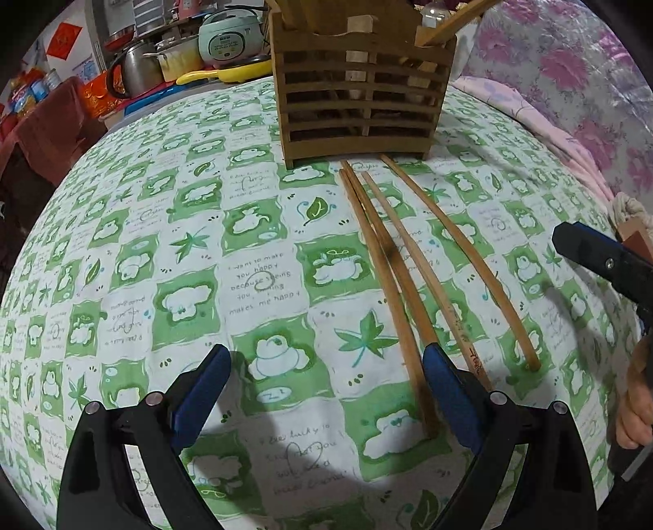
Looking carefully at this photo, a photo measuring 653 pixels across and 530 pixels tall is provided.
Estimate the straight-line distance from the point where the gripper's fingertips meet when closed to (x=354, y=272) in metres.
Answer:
0.04

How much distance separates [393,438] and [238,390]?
0.244 ft

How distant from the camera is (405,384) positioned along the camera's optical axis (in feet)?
0.35

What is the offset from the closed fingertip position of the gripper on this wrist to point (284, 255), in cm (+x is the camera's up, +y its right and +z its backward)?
(4.8, -2.5, -1.5)

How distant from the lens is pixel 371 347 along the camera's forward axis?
0.387ft

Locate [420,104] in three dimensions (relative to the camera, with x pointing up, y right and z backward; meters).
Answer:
(0.148, 0.079, -0.166)

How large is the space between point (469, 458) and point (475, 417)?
55 millimetres

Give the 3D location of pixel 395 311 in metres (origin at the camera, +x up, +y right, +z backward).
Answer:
(-0.018, 0.036, -0.128)

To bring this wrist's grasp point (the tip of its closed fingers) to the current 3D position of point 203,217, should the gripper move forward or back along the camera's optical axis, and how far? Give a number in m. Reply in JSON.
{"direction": "forward", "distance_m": 0.032}

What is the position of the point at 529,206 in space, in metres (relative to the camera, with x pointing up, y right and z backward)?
(0.073, 0.205, -0.187)

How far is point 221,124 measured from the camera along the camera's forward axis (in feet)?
0.84

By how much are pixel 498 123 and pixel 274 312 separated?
49.3 centimetres

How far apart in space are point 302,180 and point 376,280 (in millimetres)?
102

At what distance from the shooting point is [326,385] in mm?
108

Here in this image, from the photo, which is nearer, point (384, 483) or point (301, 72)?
point (384, 483)

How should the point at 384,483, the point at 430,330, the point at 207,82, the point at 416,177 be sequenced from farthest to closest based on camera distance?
1. the point at 207,82
2. the point at 416,177
3. the point at 430,330
4. the point at 384,483

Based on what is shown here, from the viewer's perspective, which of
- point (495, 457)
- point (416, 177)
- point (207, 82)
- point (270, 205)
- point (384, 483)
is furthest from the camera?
point (207, 82)

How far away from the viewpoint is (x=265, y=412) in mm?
99

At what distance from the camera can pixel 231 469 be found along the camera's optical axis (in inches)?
3.25

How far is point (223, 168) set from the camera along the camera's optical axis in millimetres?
196

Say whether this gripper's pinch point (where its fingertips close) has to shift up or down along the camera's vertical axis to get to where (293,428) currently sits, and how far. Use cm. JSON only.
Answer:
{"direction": "down", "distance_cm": 3.2}

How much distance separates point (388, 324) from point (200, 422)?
0.324 ft

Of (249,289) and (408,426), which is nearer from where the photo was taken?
(408,426)

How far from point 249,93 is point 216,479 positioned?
1.577 ft

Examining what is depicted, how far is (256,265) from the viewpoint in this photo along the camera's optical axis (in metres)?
0.14

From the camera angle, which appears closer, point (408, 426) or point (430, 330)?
point (408, 426)

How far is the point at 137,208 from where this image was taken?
0.17 m
